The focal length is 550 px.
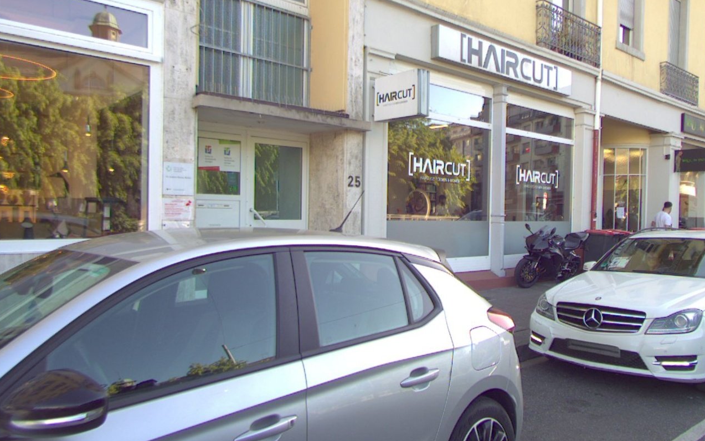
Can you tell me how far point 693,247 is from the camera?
734 cm

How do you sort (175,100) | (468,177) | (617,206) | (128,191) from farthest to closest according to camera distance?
(617,206) → (468,177) → (128,191) → (175,100)

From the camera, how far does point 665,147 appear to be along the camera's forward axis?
586 inches

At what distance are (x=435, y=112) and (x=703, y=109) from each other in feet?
37.5

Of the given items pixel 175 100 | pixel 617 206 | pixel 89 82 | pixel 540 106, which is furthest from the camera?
pixel 617 206

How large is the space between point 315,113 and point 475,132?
4146 millimetres

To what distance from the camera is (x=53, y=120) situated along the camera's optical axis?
10.8 meters

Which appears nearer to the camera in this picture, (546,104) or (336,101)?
(336,101)

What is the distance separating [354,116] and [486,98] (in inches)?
143

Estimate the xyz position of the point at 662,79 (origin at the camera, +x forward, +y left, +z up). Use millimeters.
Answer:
(14144, -8160, 3582)

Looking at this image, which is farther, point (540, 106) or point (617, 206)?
point (617, 206)

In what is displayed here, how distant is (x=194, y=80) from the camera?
282 inches

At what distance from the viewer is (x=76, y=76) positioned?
944 centimetres

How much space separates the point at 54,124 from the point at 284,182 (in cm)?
498

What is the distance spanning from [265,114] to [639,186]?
13.6 metres

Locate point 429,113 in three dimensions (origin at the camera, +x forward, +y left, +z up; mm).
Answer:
(9004, -1271, 1692)

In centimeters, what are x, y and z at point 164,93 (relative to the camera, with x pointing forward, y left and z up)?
(611, 206, 134)

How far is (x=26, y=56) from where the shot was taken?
6144 millimetres

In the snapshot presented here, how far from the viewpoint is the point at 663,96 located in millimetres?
14134

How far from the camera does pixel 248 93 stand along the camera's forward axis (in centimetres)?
770

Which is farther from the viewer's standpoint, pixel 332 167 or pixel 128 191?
pixel 332 167

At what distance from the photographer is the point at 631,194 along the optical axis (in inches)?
662

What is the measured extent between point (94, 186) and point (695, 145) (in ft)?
48.3
